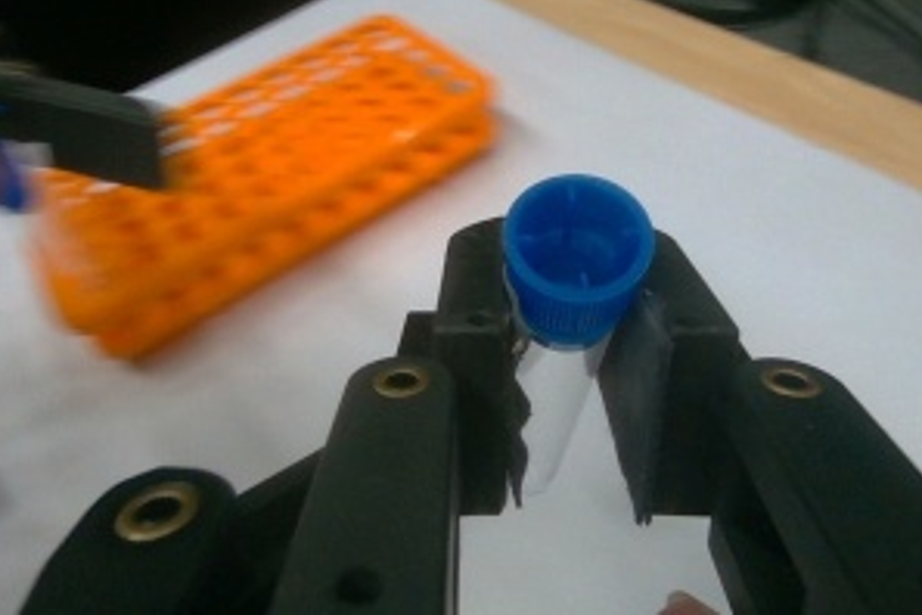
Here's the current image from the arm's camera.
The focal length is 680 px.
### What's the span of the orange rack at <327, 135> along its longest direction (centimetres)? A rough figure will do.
24 cm

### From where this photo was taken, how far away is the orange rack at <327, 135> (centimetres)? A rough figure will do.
36 cm

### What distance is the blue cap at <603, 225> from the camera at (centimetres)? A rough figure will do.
8 cm

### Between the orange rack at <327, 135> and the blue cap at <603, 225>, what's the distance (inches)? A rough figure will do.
12 in

